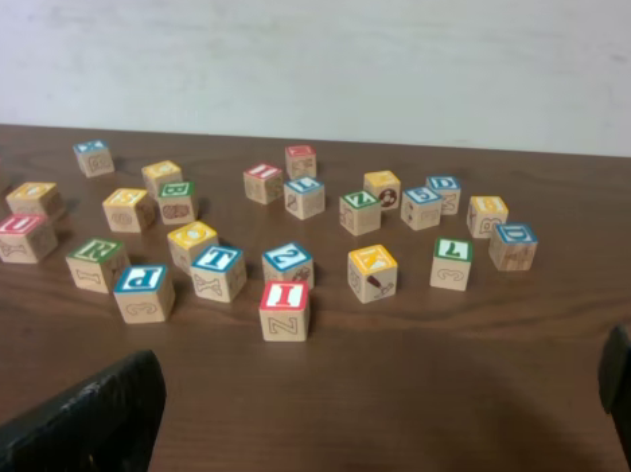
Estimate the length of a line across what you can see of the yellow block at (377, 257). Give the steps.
True span ≈ 2.7 cm
Edges: (356, 263), (390, 255)
Apparent span = √((390 - 356)² + (263 - 255)²) = 35 px
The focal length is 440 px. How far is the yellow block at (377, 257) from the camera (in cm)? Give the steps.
Depth = focal length · true span / apparent span = 440 · 2.7 / 35 = 33.9 cm
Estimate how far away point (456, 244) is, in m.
0.35
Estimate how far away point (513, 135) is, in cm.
59.3
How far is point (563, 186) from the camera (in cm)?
52.0
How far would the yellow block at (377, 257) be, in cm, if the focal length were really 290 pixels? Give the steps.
Depth = focal length · true span / apparent span = 290 · 2.7 / 35 = 22.4 cm
